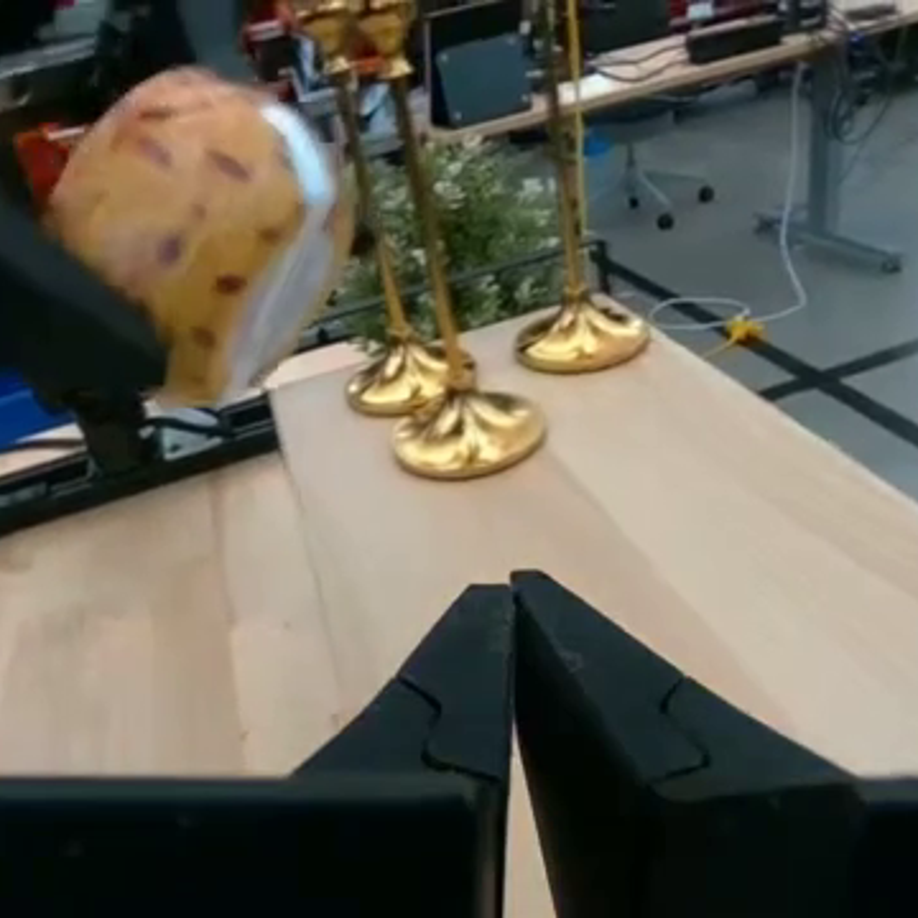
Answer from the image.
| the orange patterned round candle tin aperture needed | 1.8 inches |
